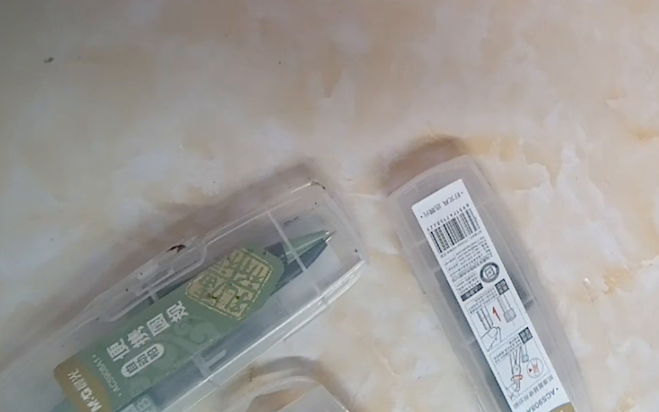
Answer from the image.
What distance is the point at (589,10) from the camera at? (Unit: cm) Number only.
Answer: 26
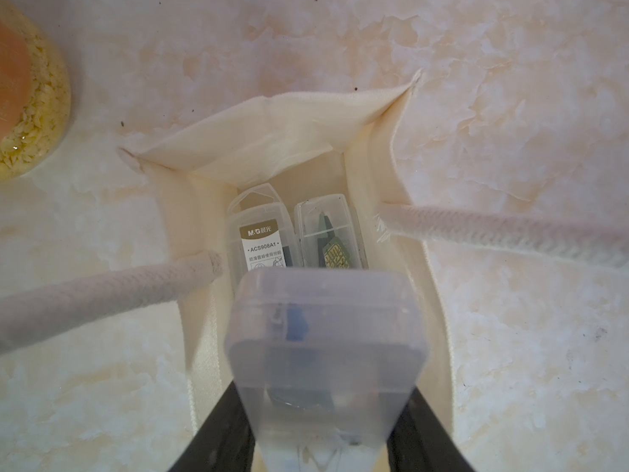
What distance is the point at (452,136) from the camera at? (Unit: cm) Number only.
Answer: 28
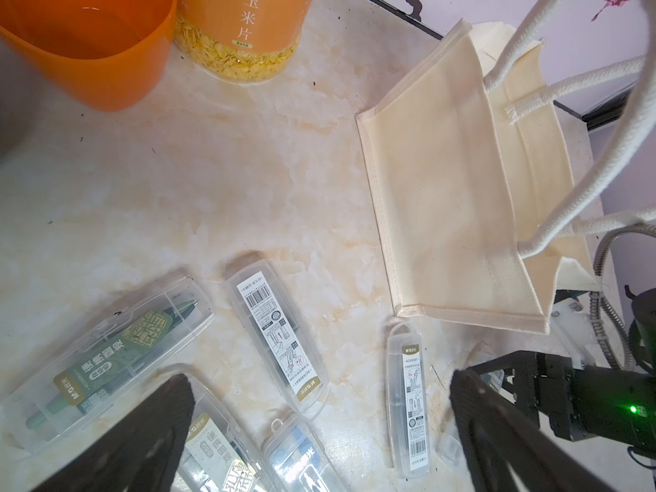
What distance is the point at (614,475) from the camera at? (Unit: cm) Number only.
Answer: 47
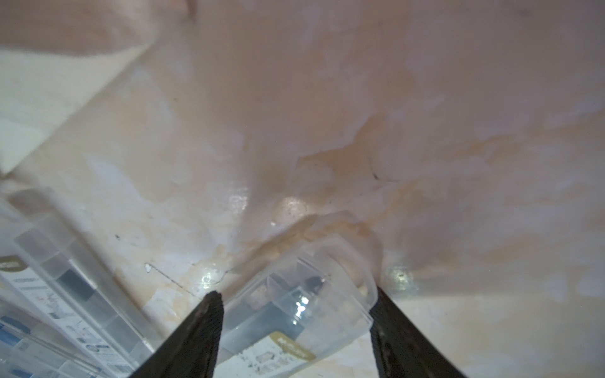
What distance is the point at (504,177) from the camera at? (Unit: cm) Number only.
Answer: 6
